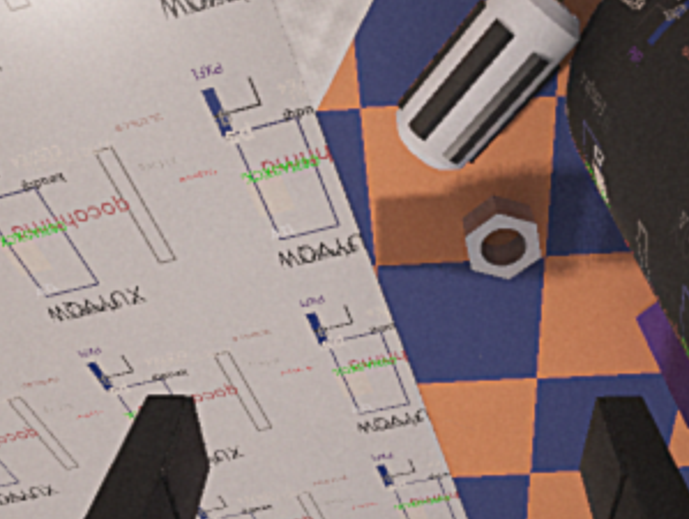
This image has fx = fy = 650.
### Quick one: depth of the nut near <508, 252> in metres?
0.183 m or so.

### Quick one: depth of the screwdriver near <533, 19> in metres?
0.128 m or so.

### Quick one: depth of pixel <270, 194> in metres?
0.181 m or so.

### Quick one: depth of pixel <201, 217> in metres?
0.187 m or so.

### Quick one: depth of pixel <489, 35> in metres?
0.132 m or so.

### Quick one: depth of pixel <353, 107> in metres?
0.165 m or so.

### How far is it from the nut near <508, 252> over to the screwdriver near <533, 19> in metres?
They're about 0.073 m apart.

